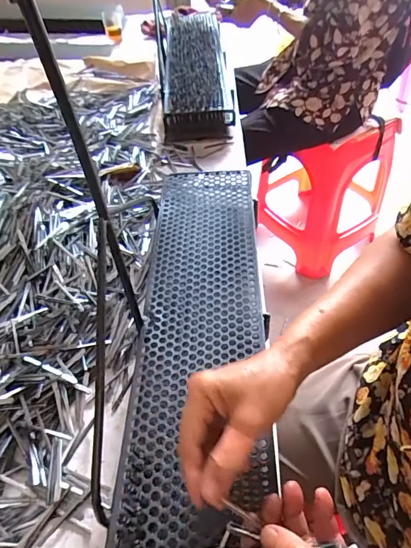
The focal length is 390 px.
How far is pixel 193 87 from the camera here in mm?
875

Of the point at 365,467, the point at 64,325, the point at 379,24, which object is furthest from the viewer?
the point at 379,24

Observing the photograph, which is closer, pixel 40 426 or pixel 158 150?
pixel 40 426

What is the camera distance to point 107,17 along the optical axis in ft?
4.464

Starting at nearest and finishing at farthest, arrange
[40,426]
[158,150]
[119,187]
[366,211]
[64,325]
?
1. [40,426]
2. [64,325]
3. [119,187]
4. [158,150]
5. [366,211]

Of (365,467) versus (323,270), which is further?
(323,270)

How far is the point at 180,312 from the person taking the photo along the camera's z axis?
472 mm

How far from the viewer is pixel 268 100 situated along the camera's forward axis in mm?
1167

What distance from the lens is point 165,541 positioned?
31.3 centimetres

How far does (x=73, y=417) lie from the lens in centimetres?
46.1

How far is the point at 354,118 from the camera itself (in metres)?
1.081

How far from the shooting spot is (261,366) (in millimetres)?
304

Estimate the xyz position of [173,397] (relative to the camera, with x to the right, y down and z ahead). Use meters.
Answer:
(-0.032, 0.125, 0.396)

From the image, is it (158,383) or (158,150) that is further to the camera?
(158,150)

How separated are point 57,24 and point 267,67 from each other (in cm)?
74.1

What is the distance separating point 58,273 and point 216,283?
8.91 inches

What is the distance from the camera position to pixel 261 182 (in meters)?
1.352

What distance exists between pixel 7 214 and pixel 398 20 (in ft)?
3.233

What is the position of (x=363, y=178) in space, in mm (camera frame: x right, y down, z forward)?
(576, -349, 1424)

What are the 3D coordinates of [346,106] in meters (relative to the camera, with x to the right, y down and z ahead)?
(0.375, -0.441, 1.041)

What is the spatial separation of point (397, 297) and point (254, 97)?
1.129 meters

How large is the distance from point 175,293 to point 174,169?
1.319ft

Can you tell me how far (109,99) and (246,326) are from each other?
82.5 centimetres
